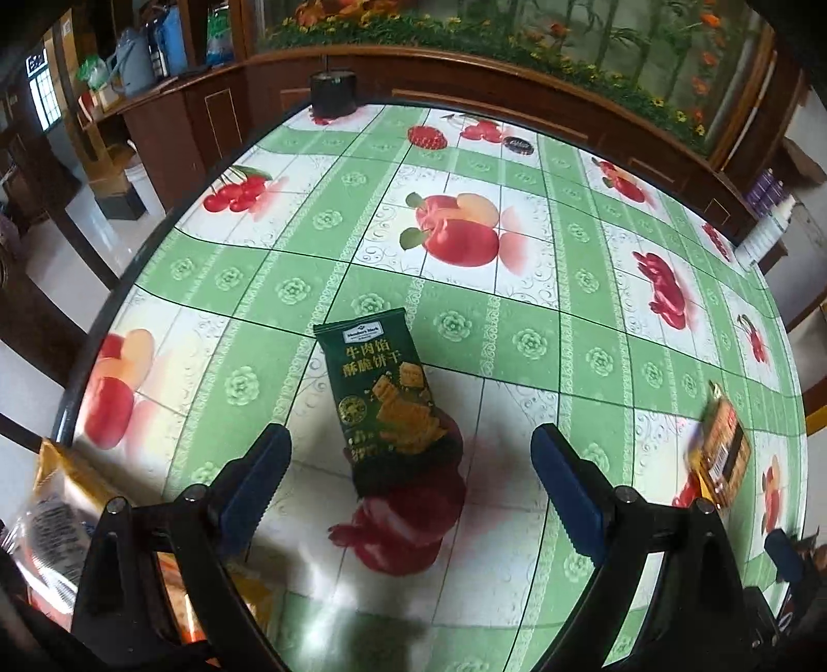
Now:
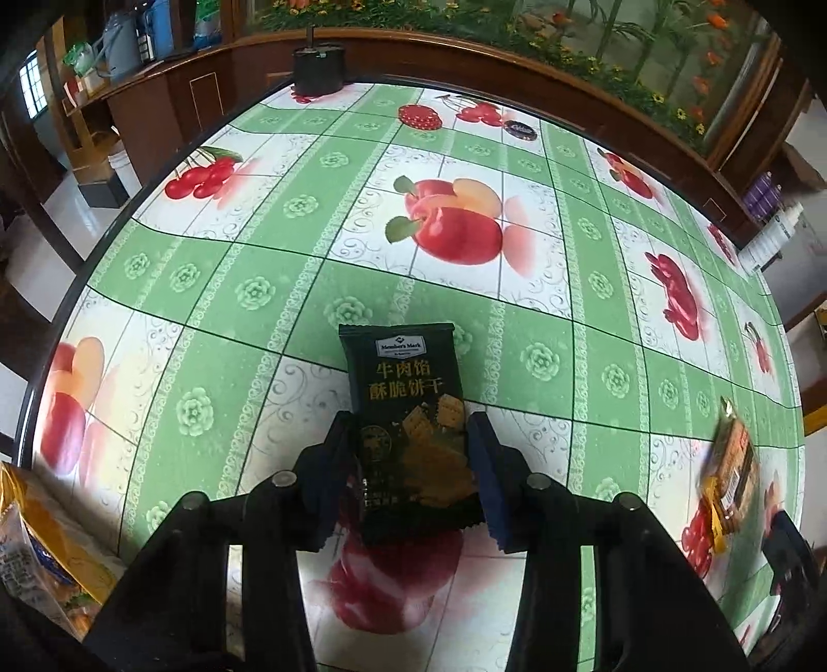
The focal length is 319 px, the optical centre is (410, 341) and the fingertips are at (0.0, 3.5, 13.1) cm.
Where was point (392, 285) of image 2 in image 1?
[406, 284]
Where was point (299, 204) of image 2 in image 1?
[326, 218]
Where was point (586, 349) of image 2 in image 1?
[571, 334]
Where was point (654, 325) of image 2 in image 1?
[638, 316]
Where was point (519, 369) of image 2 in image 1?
[511, 350]
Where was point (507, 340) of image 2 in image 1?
[501, 327]
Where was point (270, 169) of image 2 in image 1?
[297, 187]
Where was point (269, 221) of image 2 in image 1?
[301, 232]
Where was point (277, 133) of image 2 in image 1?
[301, 154]
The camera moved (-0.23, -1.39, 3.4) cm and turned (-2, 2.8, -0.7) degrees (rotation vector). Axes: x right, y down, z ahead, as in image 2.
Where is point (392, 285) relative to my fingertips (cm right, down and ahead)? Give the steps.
Match in image 1: (406, 284)
Lens distortion: small
Corrected for the turn = (406, 284) rotated by (2, -2.8, 0.7) degrees = (391, 272)
Shift in y = 272 - 285 = -13 px
Pixels from centre = 272 - 341 = -69 px
Depth = (focal length × move down - pixels from centre × move ahead) / shift = (319 × (-1.39) - (-69) × 3.4) / (-13) = (-443.41 - (-234.6)) / (-13) = -208.81 / (-13) = 16.1 cm
Right of the camera = (x - centre x) × depth / focal length = (392 - 410) × 16.1 / 319 = -0.9 cm
Down from the camera = (y - centre y) × depth / focal length = (285 - 341) × 16.1 / 319 = -2.8 cm
Offset = (right, down, depth) - fingertips = (-0.9, -2.8, 16.1) - (0.0, 3.5, 13.1) = (-0.9, -6.3, 3.0) cm
If I closed now, would that point be between the fingertips? no
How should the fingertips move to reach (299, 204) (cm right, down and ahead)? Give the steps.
Match in image 1: (326, 218)
Lens distortion: too large to triangulate
Depth ≈ 17.6 cm
Right of the camera ≈ -6.8 cm
Down from the camera ≈ -8.5 cm
Offset = (right, down, depth) - fingertips = (-6.8, -8.5, 17.6) - (0.0, 3.5, 13.1) = (-6.8, -12.0, 4.5) cm
If I closed now, would that point be between the fingertips? no
